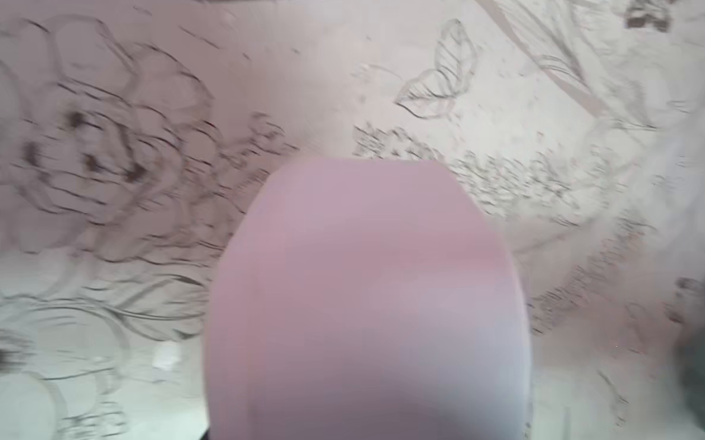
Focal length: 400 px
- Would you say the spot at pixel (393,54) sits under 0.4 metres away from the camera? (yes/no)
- Yes.
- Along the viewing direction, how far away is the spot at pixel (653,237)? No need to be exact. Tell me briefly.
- Looks like 0.32 metres.
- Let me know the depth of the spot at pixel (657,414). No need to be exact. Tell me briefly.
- 0.33 metres, roughly.
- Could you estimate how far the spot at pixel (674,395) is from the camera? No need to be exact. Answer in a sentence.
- That's 0.34 metres.
